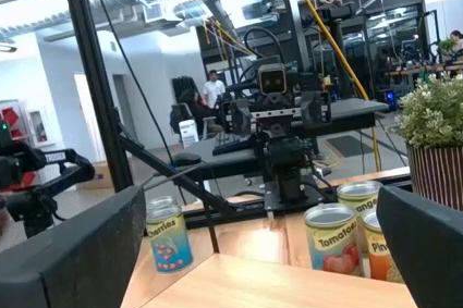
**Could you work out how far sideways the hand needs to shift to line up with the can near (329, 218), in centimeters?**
Best guess: 11.6 centimeters to the right.

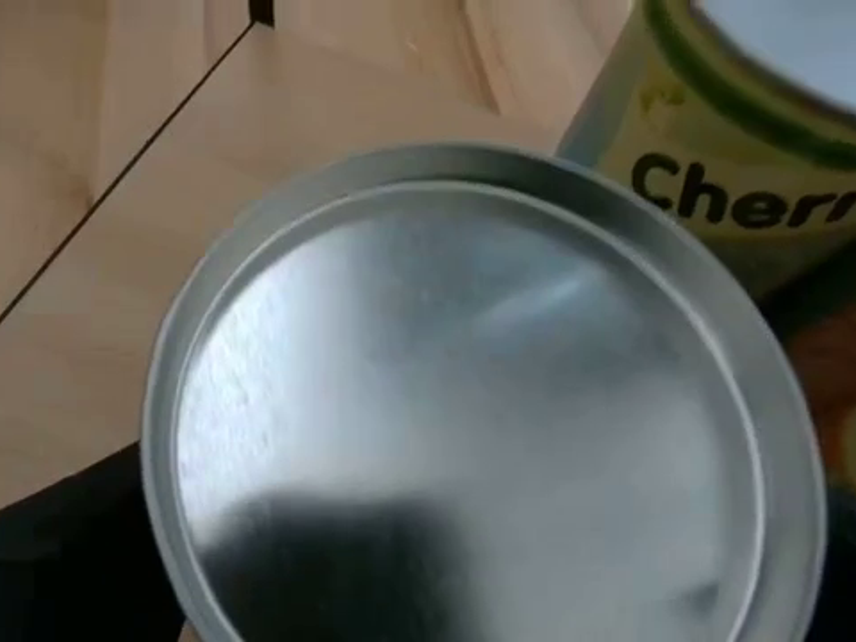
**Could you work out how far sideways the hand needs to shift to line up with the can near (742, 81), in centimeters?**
Best guess: 4.7 centimeters to the right.

